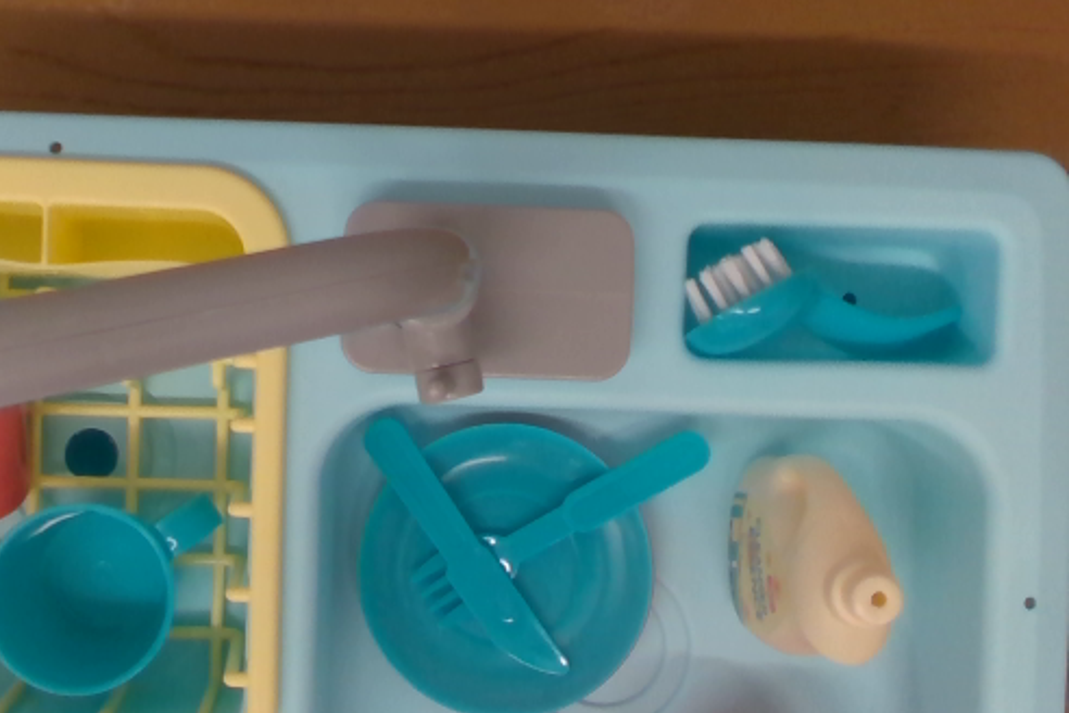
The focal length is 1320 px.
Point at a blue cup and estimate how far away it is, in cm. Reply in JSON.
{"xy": [81, 577], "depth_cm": 43.8}
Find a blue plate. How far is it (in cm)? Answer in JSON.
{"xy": [507, 472], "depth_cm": 44.6}
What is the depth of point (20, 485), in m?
0.425
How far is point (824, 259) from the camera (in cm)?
43.6
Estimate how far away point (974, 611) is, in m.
0.406
